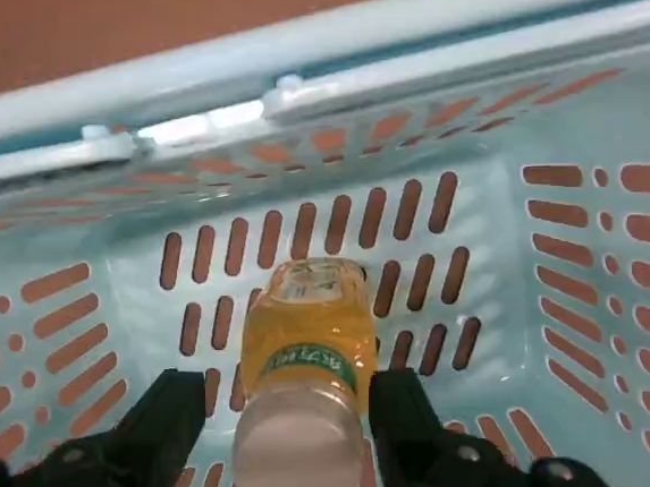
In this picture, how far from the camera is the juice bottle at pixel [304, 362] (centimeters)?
15.4 centimeters

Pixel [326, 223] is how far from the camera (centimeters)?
27.5 centimeters

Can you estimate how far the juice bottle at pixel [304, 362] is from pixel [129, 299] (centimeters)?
17.5 centimeters

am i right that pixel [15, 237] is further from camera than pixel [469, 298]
No

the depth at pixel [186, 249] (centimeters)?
27.8 centimeters

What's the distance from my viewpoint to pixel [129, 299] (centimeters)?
28.2 centimeters

